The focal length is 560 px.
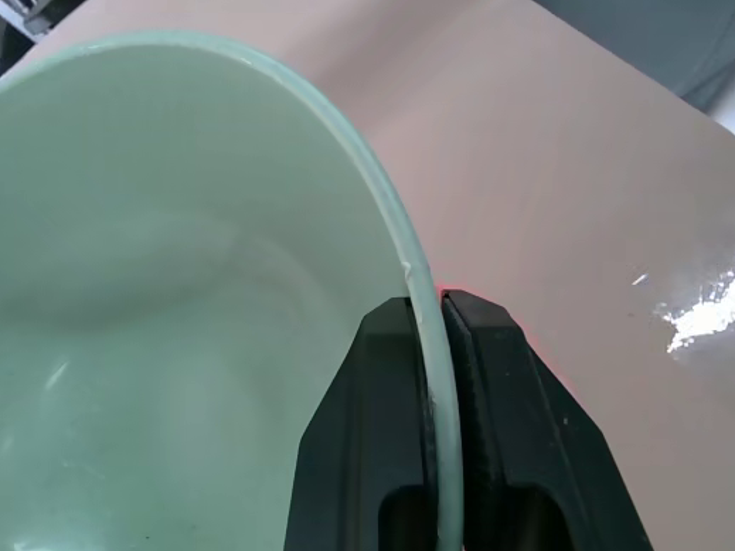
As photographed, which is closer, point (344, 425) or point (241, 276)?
point (344, 425)

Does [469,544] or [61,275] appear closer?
[469,544]

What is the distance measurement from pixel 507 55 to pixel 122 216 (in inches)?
8.79

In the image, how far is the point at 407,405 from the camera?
0.210 feet

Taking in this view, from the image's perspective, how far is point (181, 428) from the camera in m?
0.128

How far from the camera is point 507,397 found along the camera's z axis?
0.065 metres

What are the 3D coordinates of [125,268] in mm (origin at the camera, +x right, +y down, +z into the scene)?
(-57, -2, 133)

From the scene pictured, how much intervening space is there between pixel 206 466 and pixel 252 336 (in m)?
0.031

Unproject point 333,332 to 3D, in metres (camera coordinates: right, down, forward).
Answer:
(-0.007, 0.012, 0.116)

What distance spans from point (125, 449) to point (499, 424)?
101 mm

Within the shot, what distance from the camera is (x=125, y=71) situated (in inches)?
3.96

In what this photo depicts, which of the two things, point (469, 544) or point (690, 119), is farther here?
point (690, 119)

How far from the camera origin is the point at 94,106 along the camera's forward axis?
110 mm

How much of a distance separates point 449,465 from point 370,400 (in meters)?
0.012

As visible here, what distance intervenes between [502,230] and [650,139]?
0.072 metres

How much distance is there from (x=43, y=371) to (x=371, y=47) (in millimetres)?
266

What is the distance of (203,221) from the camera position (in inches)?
4.94

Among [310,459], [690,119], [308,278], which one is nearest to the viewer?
[310,459]

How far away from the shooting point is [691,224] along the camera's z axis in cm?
20.8

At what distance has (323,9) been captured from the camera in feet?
1.218

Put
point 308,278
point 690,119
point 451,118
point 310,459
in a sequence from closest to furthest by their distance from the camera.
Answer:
point 310,459, point 308,278, point 690,119, point 451,118

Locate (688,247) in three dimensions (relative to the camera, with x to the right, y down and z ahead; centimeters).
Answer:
(12.0, -1.1, 20.5)

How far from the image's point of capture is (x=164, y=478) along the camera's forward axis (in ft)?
0.415
